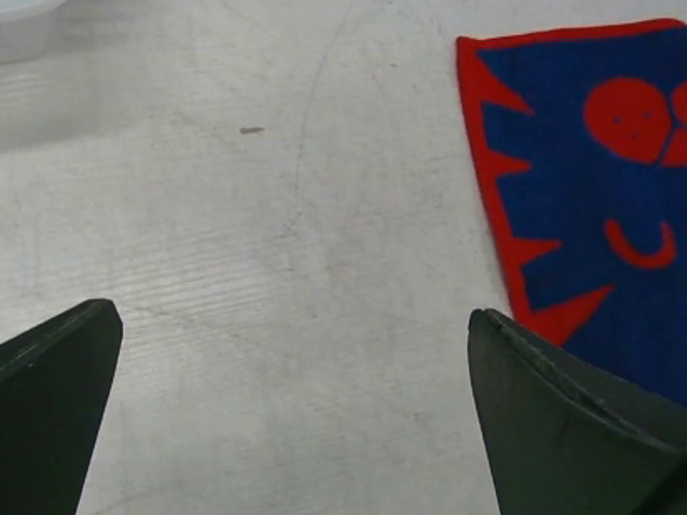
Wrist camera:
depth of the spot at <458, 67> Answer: 37.6 centimeters
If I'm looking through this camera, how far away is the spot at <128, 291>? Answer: 31.4 centimeters
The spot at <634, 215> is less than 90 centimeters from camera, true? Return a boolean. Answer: true
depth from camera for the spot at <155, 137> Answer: 33.1 centimeters
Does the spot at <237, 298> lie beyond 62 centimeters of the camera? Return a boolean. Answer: false
